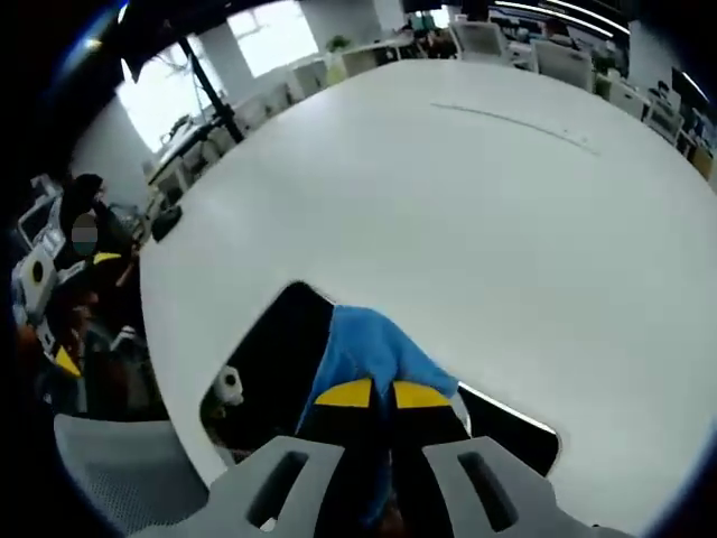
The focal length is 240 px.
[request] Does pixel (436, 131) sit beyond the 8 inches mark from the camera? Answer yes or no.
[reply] Yes.
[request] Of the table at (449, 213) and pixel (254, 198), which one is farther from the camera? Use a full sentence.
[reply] Of the two, pixel (254, 198) and the table at (449, 213), the farther is pixel (254, 198).
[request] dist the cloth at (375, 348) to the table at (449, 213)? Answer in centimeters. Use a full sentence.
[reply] The direct distance between the cloth at (375, 348) and the table at (449, 213) works out to 13 centimeters.
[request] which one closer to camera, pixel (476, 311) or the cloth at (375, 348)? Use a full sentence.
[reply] Measured from the camera, the closer of pixel (476, 311) and the cloth at (375, 348) is the cloth at (375, 348).
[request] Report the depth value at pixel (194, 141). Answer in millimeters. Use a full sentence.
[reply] The range from the camera to pixel (194, 141) is 512 millimeters.
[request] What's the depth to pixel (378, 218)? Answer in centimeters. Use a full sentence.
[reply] In camera coordinates, pixel (378, 218) has a depth of 21 centimeters.
